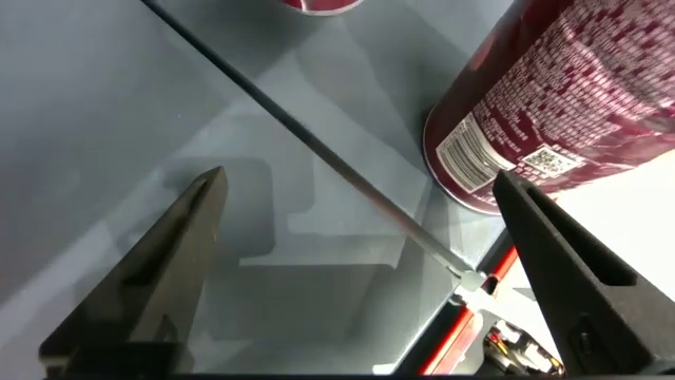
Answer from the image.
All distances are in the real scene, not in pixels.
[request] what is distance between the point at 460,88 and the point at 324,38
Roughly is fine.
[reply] about 9 cm
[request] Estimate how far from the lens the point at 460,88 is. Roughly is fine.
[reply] about 13 cm
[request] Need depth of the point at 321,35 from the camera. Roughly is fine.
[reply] about 18 cm
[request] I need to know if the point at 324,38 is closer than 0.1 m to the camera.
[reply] no
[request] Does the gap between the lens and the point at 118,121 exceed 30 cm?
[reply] no
